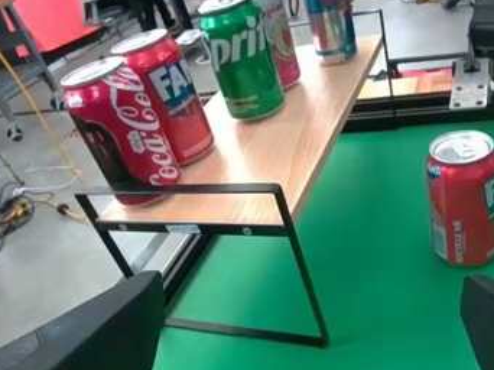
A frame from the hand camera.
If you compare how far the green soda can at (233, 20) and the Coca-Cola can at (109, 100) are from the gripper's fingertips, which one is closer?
Coca-Cola can
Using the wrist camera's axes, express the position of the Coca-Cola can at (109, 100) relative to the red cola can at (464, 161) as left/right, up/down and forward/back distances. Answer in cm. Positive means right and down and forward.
[-29.0, -4.4, -3.0]
